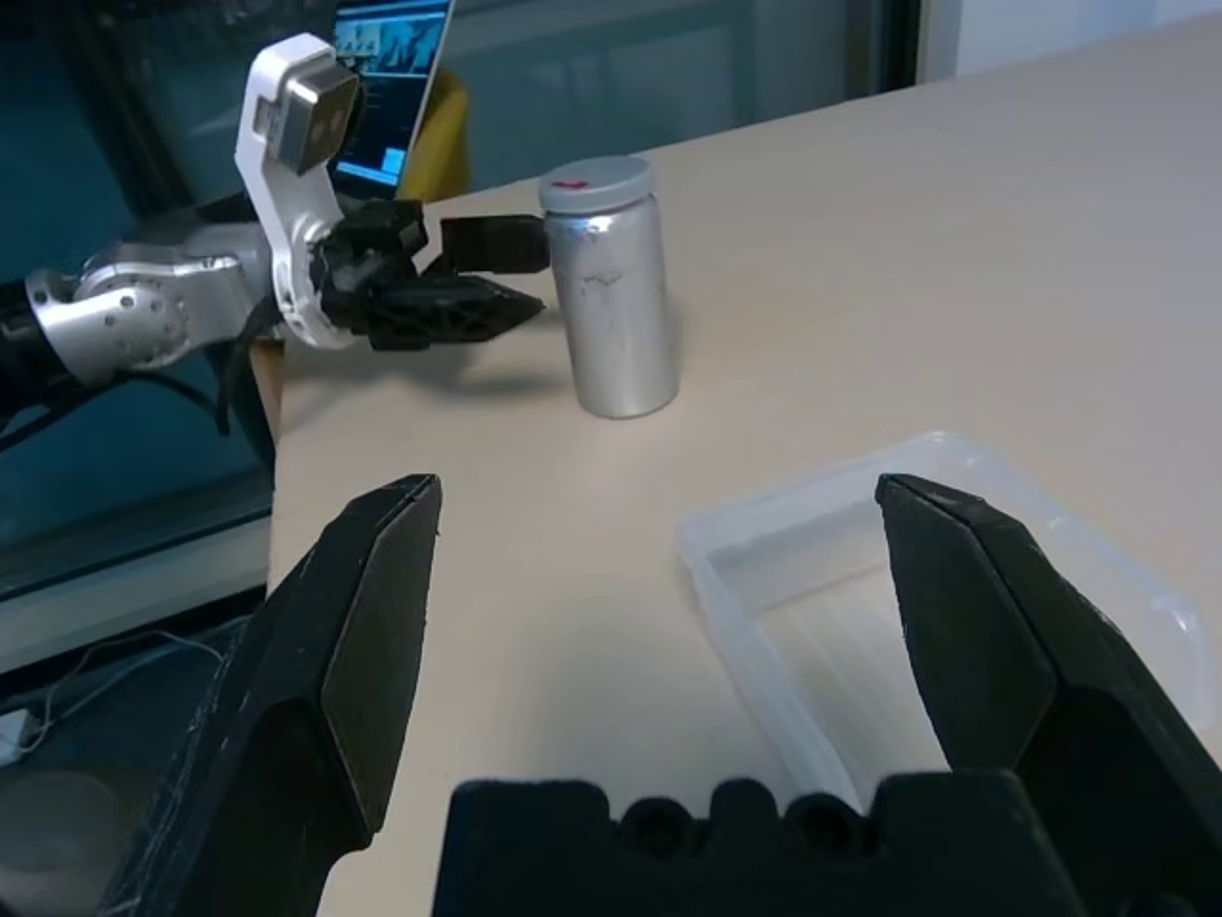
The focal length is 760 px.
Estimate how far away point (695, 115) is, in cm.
146.7
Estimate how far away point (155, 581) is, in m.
1.424
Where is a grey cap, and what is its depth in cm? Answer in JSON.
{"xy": [608, 182], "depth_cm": 32.8}
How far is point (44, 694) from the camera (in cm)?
136.6
